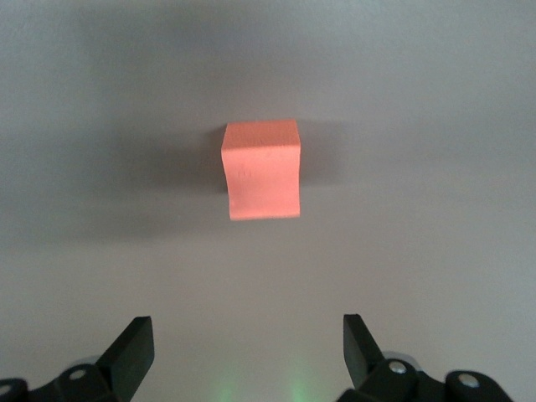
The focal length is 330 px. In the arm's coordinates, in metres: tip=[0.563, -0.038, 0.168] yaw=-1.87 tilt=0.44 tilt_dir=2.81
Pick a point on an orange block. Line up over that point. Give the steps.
Orange block: at (260, 150)
Going straight down, the gripper lands at: (256, 206)
Offset right in the image: about 0.004 m
Offset up in the image: about 0.046 m
Image right, in the arm's axes = (cos(yaw), sin(yaw)) = (cos(-1.87), sin(-1.87)) = (-0.295, -0.956)
Image up, in the arm's axes = (-sin(yaw), cos(yaw)) = (0.956, -0.295)
Move = offset right * image right + offset up * image up = 0.004 * (-0.295, -0.956) + 0.046 * (0.956, -0.295) = (0.043, -0.017) m
New position = tip + move = (0.563, -0.038) + (0.043, -0.017) = (0.606, -0.055) m
Length of the move = sqrt(0.043^2 + (-0.017)^2) = 0.046 m
Lined up already (within 0.02 m)? 0.046 >= 0.02, so no
